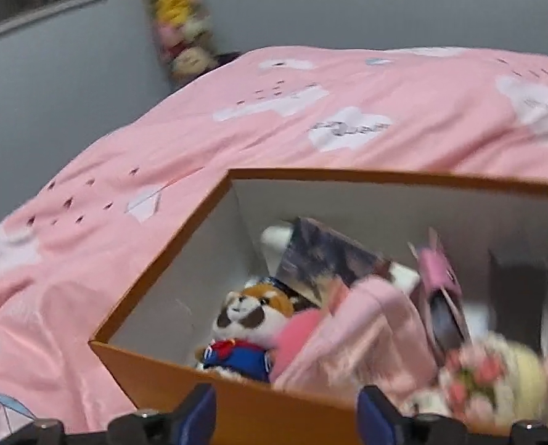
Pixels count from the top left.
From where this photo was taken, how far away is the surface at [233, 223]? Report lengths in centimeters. 45.0 centimeters
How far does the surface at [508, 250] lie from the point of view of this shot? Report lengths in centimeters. 30.5 centimeters
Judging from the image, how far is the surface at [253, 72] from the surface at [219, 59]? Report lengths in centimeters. 124.5 centimeters
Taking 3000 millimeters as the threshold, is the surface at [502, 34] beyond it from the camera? no
